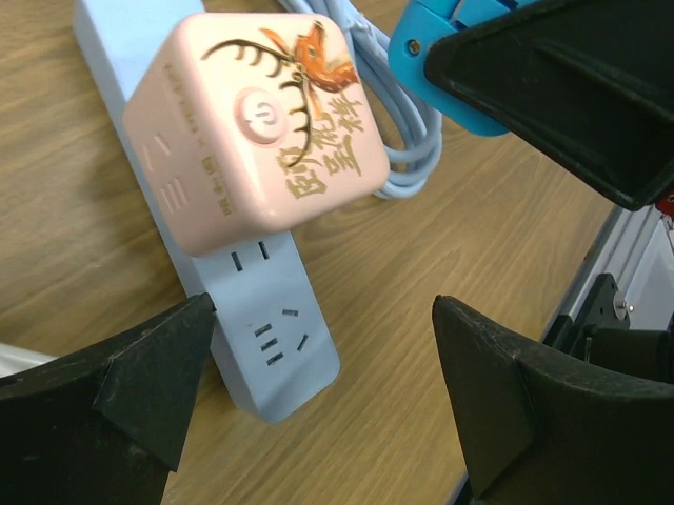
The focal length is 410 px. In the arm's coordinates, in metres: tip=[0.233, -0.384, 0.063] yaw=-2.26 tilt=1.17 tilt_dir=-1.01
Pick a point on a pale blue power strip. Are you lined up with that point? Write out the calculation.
Pale blue power strip: at (272, 347)
Where the gripper would land if lowered vertically: (291, 306)
Offset right in the picture ≈ -0.008 m
Offset up in the picture ≈ -0.016 m
Picture right, in the arm's axes = (cos(yaw), sin(yaw)) = (cos(-2.26), sin(-2.26)) = (-0.636, -0.772)
Picture up, in the arm's axes = (-sin(yaw), cos(yaw)) = (0.772, -0.636)
Move = offset right × picture right + offset up × picture up = -0.008 × (-0.636, -0.772) + (-0.016) × (0.772, -0.636) = (-0.007, 0.016) m
New position = tip + move = (0.233, -0.384) + (-0.007, 0.016) = (0.226, -0.368) m
Length of the move = √((-0.007)² + 0.016²) = 0.017 m
Lined up (within 0.02 m)? 0.017 < 0.02, so yes
